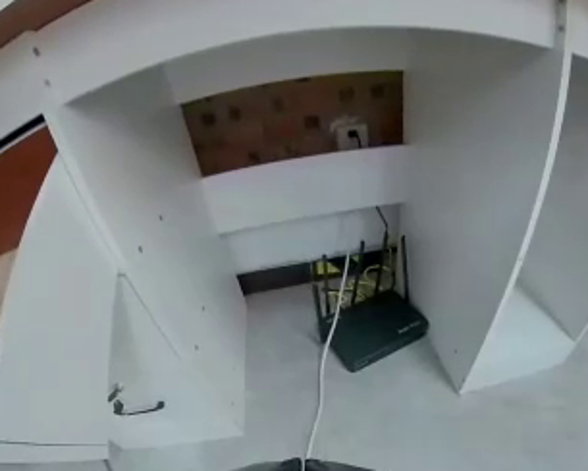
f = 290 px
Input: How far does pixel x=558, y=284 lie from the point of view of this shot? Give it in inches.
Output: 21.9
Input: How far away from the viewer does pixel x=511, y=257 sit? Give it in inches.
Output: 14.8
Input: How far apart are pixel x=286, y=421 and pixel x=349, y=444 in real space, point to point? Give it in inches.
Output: 6.2
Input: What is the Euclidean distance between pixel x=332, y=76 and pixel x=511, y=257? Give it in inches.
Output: 25.4
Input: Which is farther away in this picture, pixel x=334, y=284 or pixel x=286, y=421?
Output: pixel x=334, y=284
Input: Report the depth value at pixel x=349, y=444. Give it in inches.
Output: 19.3
